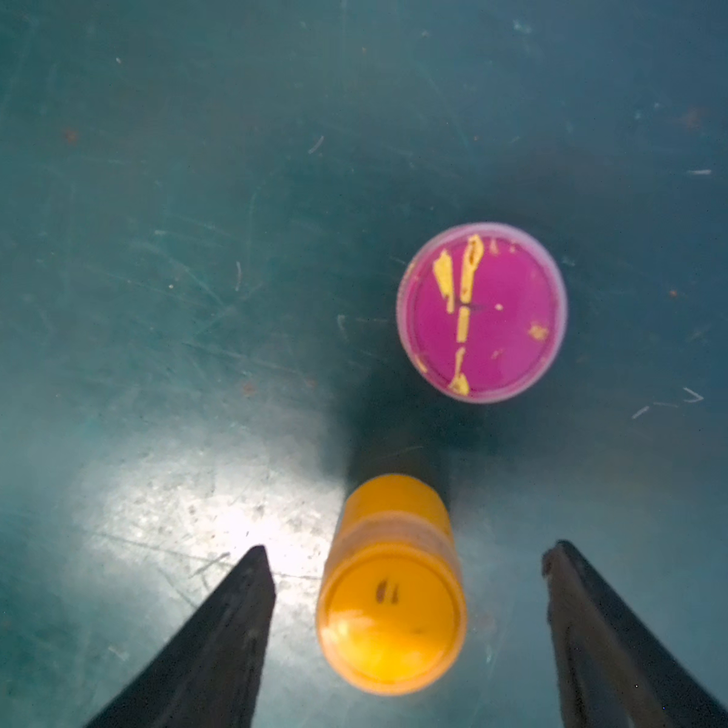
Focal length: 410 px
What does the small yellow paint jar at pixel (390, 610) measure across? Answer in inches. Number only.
1.2
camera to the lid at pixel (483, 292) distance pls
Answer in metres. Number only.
0.081
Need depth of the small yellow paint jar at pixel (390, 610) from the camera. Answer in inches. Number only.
3.4
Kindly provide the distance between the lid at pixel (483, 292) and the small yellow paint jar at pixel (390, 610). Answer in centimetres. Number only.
6.5
